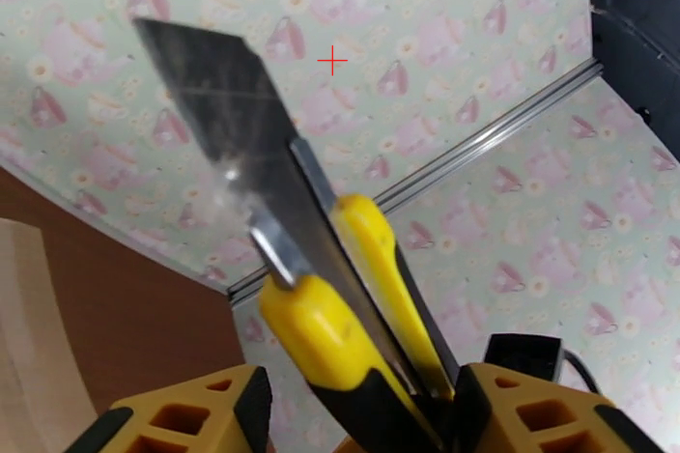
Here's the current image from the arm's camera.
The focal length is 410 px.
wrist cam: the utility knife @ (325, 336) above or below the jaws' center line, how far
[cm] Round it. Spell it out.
up four centimetres
